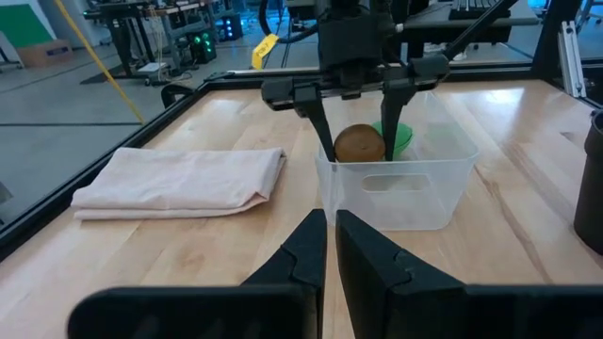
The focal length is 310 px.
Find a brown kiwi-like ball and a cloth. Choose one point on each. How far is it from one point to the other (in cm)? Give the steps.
Brown kiwi-like ball: pixel (359, 141), depth: about 29.9 cm
Cloth: pixel (154, 184), depth: about 36.6 cm
Difference across the image: about 23.9 cm
Depth difference = 36.6 - 29.9 = 6.7 cm
Total distance = sqrt(difference across the image^2 + depth difference^2) = sqrt(23.9^2 + 6.7^2) = 24.8 cm
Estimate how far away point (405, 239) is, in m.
0.279
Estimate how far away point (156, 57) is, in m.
3.775
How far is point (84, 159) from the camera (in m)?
2.176
